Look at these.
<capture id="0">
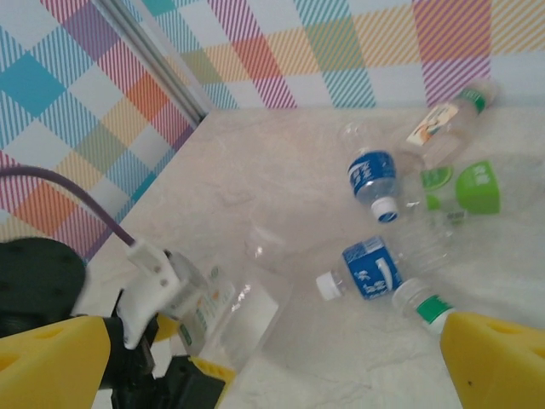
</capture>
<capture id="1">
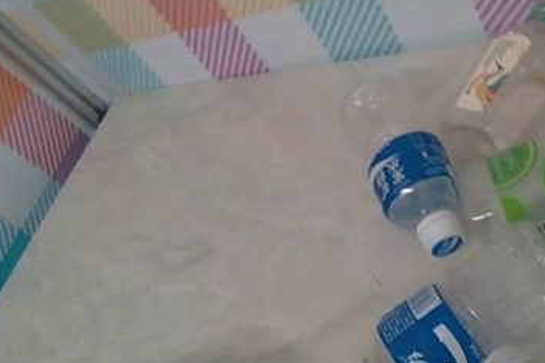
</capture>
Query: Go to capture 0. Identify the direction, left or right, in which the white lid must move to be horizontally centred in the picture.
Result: left
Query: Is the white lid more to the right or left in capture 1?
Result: right
